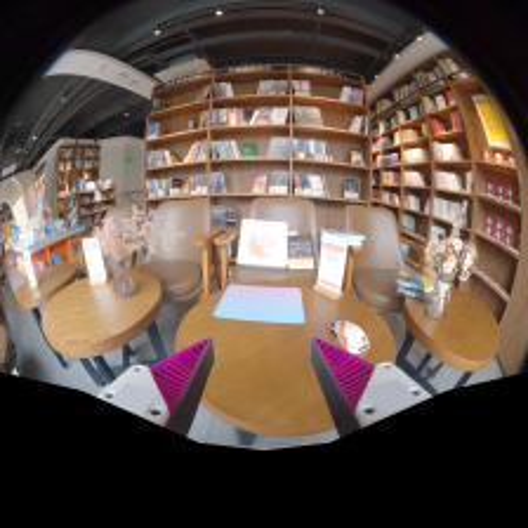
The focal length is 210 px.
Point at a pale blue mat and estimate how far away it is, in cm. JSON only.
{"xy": [260, 302], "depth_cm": 64.6}
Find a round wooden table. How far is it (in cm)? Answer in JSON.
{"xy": [236, 378], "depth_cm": 36.8}
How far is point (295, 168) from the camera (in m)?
2.118
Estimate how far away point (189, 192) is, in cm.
216.0
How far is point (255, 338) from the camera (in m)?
0.490
